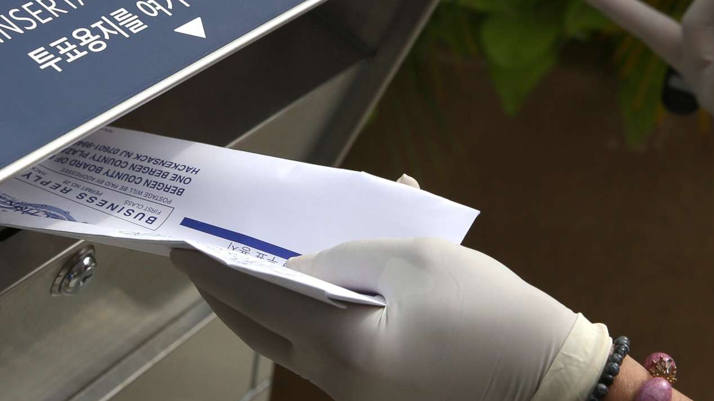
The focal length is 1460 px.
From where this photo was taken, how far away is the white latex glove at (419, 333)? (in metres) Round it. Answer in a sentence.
The z-distance from the camera to the white latex glove at (419, 333) is 0.54 metres.
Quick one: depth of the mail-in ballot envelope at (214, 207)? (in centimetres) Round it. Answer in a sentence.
The mail-in ballot envelope at (214, 207) has a depth from the camera of 49 centimetres.
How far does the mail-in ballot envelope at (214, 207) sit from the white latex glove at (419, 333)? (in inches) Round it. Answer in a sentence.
The distance of the white latex glove at (419, 333) from the mail-in ballot envelope at (214, 207) is about 4 inches.
